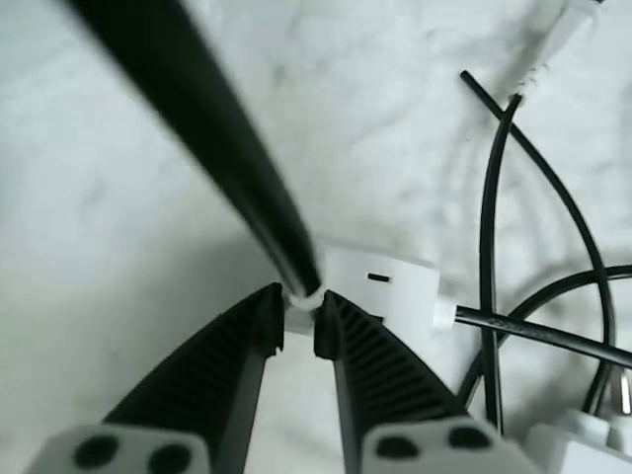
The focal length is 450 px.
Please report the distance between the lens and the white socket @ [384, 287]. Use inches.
I'd say 5.4in.
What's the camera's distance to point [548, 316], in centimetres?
Estimated at 14.2cm.
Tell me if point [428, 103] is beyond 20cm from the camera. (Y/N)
N
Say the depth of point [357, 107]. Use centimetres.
Point [357, 107] sits about 14.8cm away.
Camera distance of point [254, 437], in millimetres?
Roughly 134mm from the viewpoint.
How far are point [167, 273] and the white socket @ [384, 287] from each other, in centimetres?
About 6.6cm apart.
